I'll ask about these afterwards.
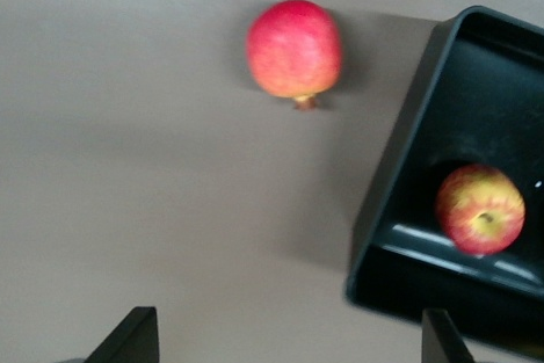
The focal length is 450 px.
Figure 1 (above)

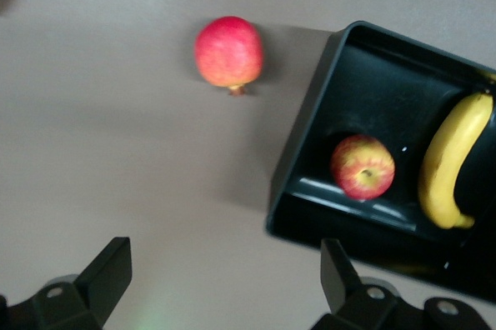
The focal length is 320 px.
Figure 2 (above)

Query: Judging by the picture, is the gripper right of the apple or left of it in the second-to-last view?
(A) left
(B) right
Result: A
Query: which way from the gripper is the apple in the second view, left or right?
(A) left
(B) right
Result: B
